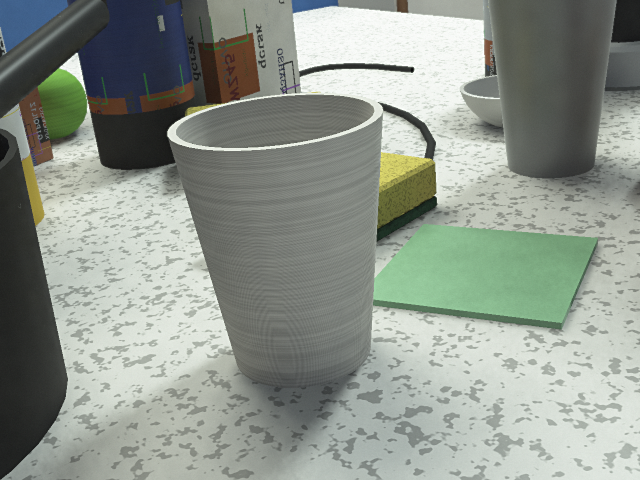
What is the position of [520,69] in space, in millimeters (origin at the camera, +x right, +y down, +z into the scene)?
(112, -95, 470)

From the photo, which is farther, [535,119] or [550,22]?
[535,119]

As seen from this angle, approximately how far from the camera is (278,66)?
26.29 inches

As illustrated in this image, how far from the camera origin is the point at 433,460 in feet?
0.863

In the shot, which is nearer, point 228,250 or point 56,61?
point 228,250

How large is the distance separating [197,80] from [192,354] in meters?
0.340

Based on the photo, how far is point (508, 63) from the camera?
475 mm

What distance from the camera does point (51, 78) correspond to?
2.196 ft

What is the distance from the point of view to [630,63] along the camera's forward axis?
649mm

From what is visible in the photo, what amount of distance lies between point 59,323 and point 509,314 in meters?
0.198

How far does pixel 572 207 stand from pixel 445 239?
8.0cm

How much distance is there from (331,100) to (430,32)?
72.0 centimetres

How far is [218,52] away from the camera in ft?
2.017

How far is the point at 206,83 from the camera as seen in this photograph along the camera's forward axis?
62.9 centimetres

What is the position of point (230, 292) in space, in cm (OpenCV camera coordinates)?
(-3.2, 1.9, 29.9)

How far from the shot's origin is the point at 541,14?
44.9 centimetres

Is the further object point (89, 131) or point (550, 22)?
point (89, 131)
